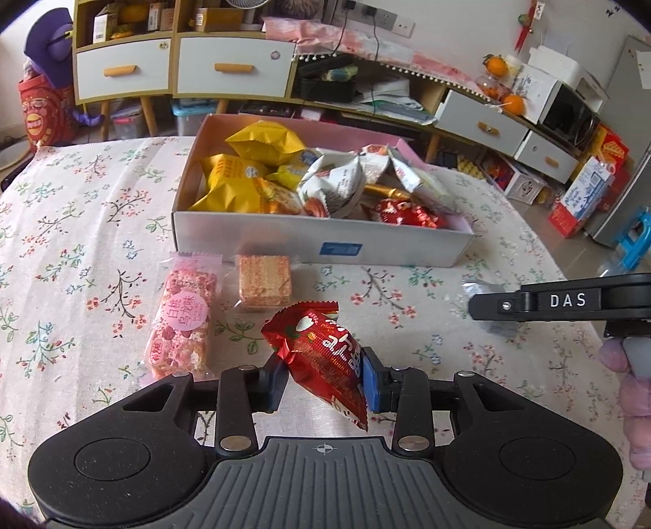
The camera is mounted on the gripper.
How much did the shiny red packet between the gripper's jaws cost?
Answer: Can't tell from the photo.
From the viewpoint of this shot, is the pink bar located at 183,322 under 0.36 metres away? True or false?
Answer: True
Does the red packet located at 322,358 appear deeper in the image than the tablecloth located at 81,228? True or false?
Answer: False
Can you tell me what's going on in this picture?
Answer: A black gripper reaches over a flower-patterned table with wrapped snacks on it and a box full of more packets, in a cluttered room with drawers and shelves along the back.
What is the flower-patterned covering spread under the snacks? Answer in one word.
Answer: Tablecloth
